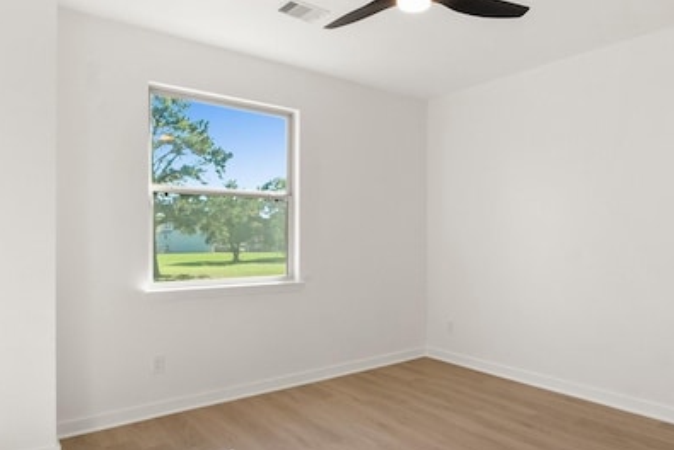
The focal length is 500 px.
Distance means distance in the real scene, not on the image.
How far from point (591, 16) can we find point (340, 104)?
225cm

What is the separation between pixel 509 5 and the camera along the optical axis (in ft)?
7.61

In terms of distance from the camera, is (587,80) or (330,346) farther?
(330,346)

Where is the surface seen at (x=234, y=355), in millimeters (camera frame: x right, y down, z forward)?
(-755, 1002, 4016)

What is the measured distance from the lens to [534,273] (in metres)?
4.04

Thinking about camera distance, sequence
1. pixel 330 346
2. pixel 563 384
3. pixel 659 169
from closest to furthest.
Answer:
pixel 659 169 < pixel 563 384 < pixel 330 346

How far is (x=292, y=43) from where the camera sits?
3.78 m

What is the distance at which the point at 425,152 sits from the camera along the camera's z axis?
517 cm

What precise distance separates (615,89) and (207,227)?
10.7 ft

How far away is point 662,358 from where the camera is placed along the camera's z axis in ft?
10.3

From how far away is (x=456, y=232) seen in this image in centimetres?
482

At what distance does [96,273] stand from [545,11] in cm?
333

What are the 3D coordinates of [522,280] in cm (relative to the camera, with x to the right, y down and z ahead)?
(162, 48, 414)

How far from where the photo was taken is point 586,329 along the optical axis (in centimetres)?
363

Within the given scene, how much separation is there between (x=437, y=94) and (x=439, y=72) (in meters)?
0.72

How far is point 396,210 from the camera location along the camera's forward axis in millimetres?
4942

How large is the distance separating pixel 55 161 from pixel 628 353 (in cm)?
389

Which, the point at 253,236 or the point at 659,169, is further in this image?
the point at 253,236

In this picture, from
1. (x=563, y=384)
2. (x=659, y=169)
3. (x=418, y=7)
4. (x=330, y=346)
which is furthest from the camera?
(x=330, y=346)

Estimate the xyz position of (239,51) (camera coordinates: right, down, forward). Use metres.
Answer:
(-0.72, -1.33, 4.02)

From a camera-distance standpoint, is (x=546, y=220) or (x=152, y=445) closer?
(x=152, y=445)

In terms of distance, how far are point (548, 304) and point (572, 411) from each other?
34.6 inches

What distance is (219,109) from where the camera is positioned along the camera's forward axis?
4091mm
